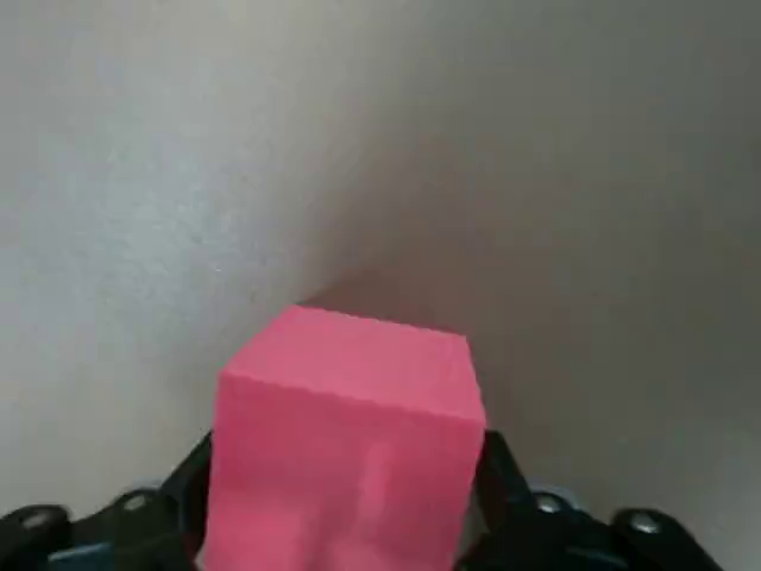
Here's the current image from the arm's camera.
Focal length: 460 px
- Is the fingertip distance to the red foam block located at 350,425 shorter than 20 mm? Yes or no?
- No.
